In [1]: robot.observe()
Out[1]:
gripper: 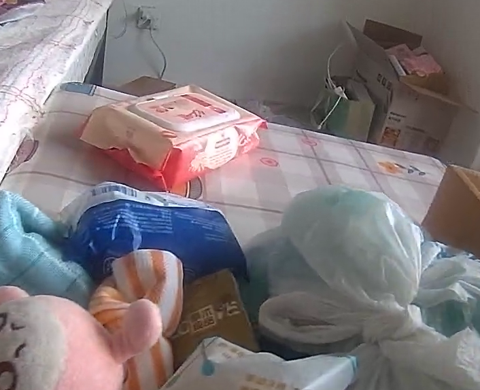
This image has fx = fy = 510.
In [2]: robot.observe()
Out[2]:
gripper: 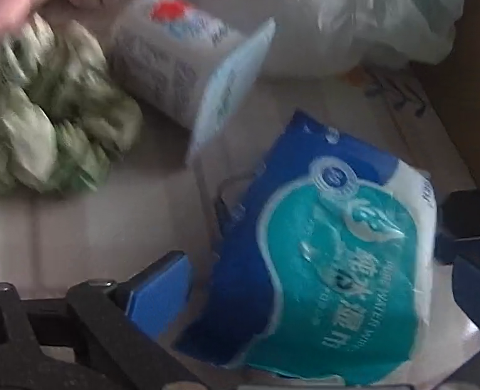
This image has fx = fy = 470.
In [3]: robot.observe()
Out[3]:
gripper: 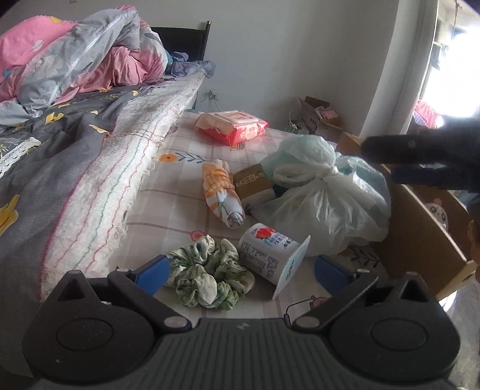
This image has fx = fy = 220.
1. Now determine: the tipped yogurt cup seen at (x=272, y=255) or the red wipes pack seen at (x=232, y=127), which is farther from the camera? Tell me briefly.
It would be the red wipes pack.
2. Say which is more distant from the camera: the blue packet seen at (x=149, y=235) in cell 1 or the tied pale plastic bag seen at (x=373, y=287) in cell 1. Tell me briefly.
That would be the blue packet.
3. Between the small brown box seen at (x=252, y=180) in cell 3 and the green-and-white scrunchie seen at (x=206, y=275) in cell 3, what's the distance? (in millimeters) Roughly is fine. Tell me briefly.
188 mm or so.
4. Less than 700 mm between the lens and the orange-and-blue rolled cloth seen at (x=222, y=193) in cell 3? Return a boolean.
true
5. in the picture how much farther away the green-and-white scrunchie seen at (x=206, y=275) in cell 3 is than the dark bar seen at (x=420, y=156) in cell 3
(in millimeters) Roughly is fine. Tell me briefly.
Around 93 mm, I think.
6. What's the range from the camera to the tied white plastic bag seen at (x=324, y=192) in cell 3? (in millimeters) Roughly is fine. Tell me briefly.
Somewhere near 293 mm.
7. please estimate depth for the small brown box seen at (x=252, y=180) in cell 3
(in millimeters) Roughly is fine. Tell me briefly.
352 mm or so.
